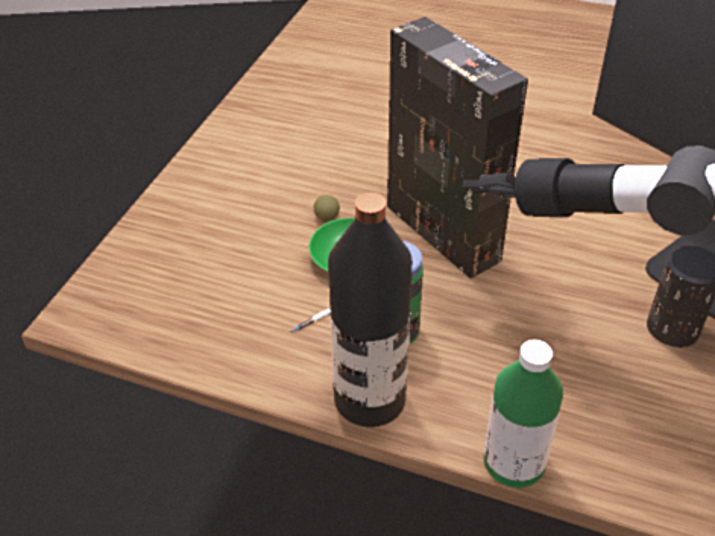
Query: How far is it from the box at pixel (451, 141) over to the bottle at pixel (369, 316)?
Result: around 31.3 cm
Query: How far is it from the can at pixel (685, 295) over to point (544, 384)?
Result: around 28.3 cm
Query: How far is it from point (679, 334) over to point (659, 287)?
Result: around 6.5 cm
Query: How far is it from point (626, 246) over to point (298, 37)?
Result: around 79.1 cm
Query: How far is it from point (503, 223) over to point (562, 316)?
Result: around 14.5 cm
